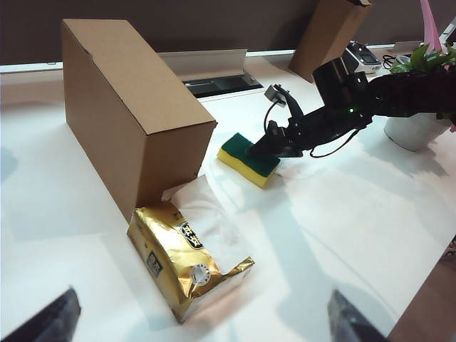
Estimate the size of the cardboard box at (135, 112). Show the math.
Actual size ≈ 25.6 cm
Edges: (78, 19), (179, 184)
Size in the image = √((179 - 78)² + (184 - 19)²) = 193 px
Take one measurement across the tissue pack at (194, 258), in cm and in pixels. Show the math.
Actual size ≈ 13.7 cm
Edges: (159, 204), (219, 297)
Size in the image = √((219 - 159)² + (297 - 204)²) = 111 px
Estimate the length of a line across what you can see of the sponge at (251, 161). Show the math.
Actual size ≈ 10.3 cm
Edges: (224, 144), (271, 174)
Size in the image = √((271 - 224)² + (174 - 144)²) = 56 px
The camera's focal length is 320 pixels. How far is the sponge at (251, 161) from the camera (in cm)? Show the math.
Distance from the camera = focal length · actual size / size in the image = 320 · 10.3 / 56 = 58.9 cm
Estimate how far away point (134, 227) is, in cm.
40.5
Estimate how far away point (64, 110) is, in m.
0.56
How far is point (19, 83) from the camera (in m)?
0.56
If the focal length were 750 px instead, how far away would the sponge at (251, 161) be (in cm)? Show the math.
Distance from the camera = focal length · actual size / size in the image = 750 · 10.3 / 56 = 137.9 cm
